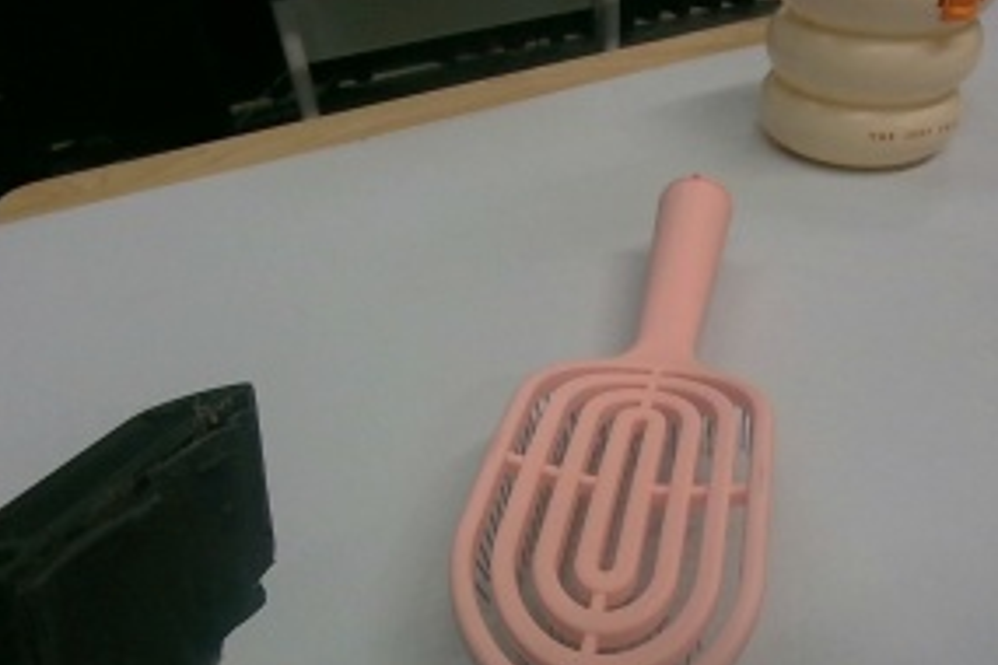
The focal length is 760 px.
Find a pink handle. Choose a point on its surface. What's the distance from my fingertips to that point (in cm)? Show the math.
Where the fingertips would meet: pixel (635, 439), depth ~ 11.4 cm
Pink handle: pixel (691, 225), depth ~ 28.9 cm
Forward = object depth - fingertip depth = 28.9 - 11.4 = 17.5 cm
Right of the fingertips ~ 3.6 cm
Down from the fingertips ~ -7.0 cm
Straight-line distance = sqrt(forward**2 + right**2 + down**2) = sqrt(17.5**2 + 3.6**2 + (-7.0)**2) = 19.2 cm
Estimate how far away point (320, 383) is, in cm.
27.9
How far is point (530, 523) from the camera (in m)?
0.188
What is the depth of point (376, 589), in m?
0.213
